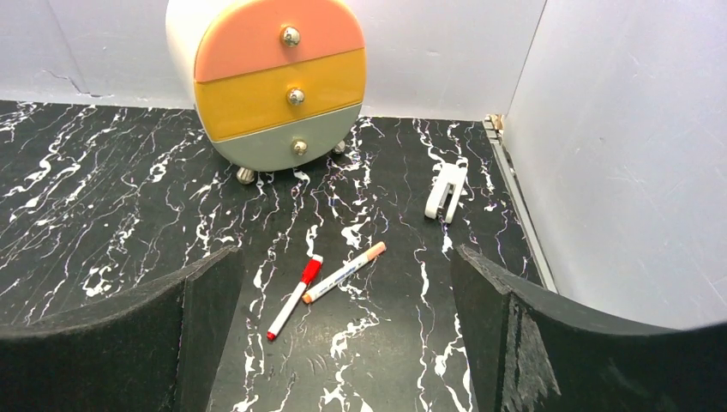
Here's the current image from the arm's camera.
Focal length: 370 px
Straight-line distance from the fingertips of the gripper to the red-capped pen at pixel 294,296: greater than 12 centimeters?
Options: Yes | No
Yes

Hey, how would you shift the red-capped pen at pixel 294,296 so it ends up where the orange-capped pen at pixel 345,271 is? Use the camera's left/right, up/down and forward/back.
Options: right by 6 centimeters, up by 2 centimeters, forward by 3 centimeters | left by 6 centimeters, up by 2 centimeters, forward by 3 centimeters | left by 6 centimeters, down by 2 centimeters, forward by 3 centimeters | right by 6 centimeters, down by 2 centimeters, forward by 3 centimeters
right by 6 centimeters, up by 2 centimeters, forward by 3 centimeters

